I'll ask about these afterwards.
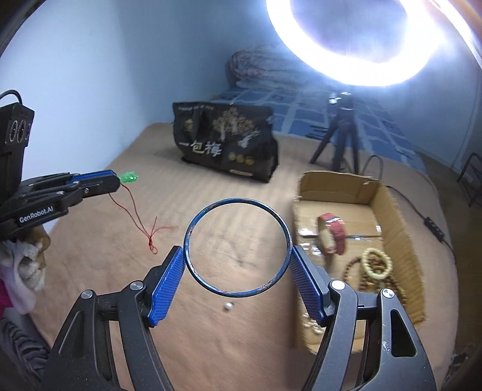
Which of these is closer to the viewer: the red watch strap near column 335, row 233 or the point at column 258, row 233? The red watch strap near column 335, row 233 sits closer.
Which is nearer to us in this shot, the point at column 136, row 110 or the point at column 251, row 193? The point at column 251, row 193, I think.
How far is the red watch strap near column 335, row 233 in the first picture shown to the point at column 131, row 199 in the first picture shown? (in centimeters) That's roughly 38.1 cm.
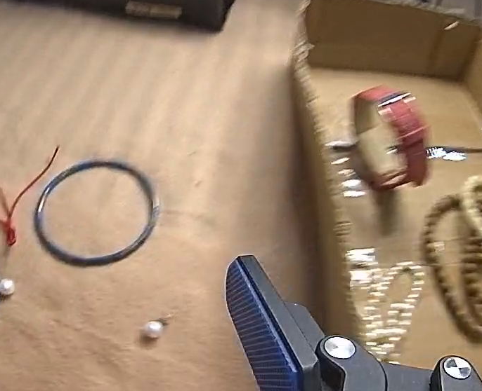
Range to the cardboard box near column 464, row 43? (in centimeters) The camera is 29.7 cm from the cardboard box near column 464, row 43.
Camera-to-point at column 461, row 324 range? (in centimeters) Somewhere near 21.1 cm.
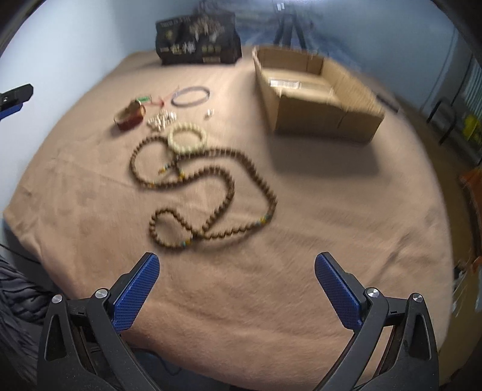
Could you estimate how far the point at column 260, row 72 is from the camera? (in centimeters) Roughly 21.6 cm.
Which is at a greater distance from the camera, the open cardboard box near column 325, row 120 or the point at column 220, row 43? The point at column 220, row 43 is more distant.
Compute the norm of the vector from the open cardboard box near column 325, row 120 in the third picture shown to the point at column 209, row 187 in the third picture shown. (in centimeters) That's roughly 15.9 cm.
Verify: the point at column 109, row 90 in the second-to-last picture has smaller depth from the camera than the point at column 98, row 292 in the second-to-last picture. No.
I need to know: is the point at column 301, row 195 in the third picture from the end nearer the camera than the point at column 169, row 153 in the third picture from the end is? Yes.
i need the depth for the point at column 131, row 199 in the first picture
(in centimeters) Maybe 35.5 cm.
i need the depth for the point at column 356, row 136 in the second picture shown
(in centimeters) It's about 26.5 cm away.
